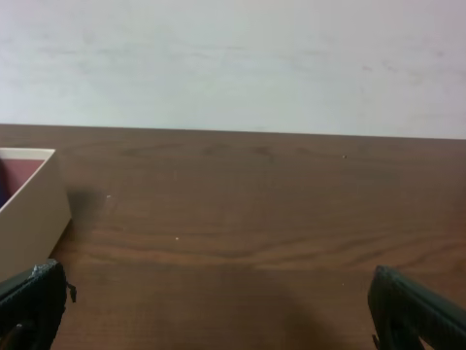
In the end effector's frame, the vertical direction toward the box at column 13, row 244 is down.
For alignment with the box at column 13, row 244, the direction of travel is left.
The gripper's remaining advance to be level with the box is 137 mm.
